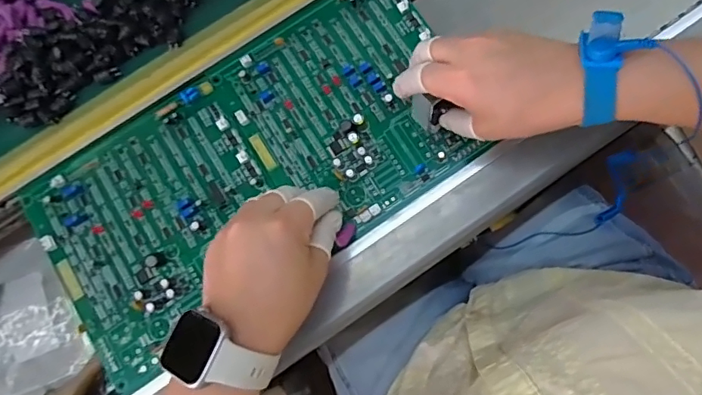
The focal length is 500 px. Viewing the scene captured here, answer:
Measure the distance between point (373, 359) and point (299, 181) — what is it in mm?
225

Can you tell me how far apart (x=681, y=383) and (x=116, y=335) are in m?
0.386

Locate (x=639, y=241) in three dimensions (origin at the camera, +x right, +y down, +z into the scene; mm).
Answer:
(299, 46, 492)

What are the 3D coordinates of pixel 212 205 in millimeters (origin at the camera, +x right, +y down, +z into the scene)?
(-108, 5, 422)

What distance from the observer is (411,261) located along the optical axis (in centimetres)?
38.1

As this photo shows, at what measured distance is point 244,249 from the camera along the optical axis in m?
0.314

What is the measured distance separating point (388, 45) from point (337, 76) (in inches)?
1.98

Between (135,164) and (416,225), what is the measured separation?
236mm

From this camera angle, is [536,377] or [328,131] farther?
[328,131]

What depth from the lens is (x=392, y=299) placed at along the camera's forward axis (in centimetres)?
55.1

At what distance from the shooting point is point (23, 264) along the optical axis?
542 mm

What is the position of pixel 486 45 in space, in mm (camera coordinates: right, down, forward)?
(85, -95, 303)

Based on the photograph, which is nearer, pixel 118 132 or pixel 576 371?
pixel 576 371

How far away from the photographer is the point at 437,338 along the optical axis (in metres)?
0.484

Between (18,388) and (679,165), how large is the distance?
0.740 meters

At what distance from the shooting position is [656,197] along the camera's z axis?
2.294ft

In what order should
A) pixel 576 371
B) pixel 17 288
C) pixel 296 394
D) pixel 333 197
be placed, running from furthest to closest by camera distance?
pixel 296 394, pixel 17 288, pixel 333 197, pixel 576 371

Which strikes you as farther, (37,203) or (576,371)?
(37,203)

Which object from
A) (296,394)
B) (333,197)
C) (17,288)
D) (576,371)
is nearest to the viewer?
(576,371)

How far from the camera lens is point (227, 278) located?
1.048 feet

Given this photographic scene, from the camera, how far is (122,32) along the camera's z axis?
42.9 cm

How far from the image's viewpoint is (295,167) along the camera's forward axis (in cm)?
41.7

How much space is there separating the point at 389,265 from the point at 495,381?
0.370 ft
